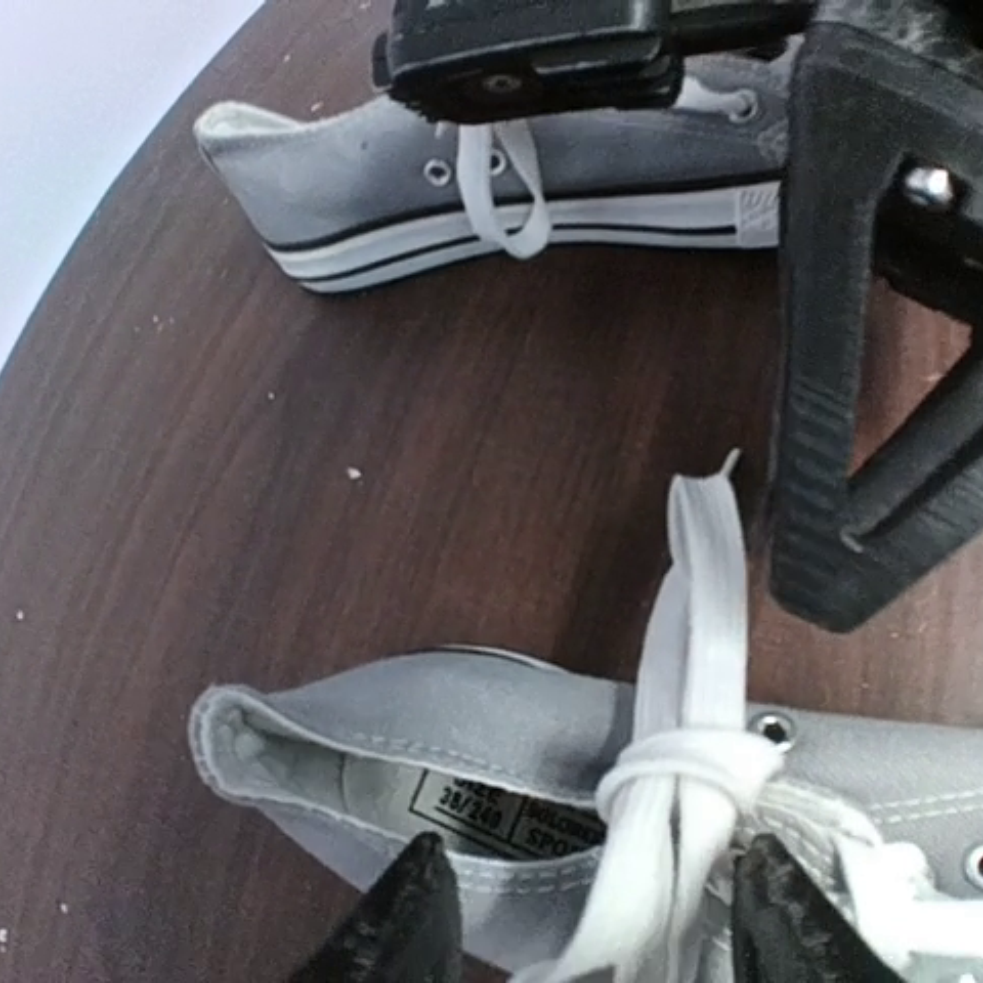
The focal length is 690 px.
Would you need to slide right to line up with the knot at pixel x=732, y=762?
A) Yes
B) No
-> A
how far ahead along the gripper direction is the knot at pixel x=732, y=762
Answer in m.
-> 0.007 meters
